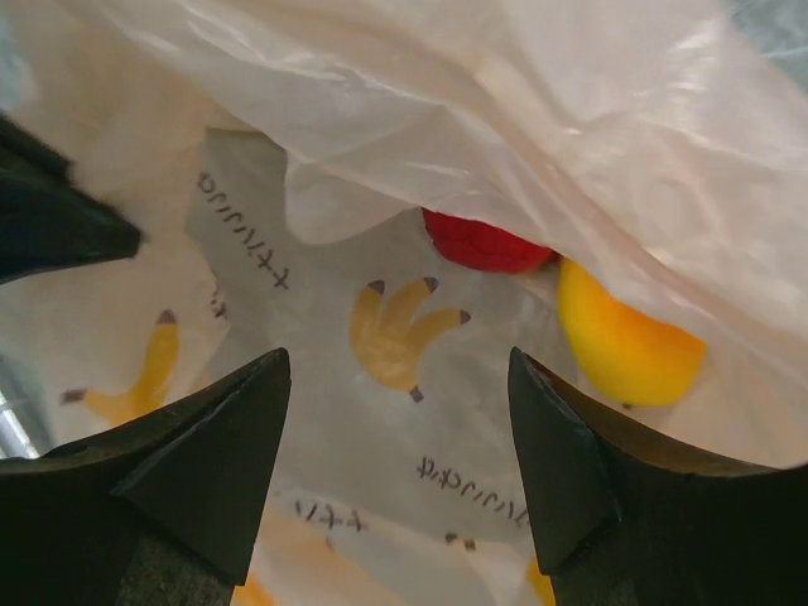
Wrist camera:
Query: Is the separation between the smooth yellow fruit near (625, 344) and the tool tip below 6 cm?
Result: nope
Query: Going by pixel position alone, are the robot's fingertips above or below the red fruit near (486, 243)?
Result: below
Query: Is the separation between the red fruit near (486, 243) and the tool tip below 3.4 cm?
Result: nope
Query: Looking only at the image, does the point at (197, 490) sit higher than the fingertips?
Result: nope
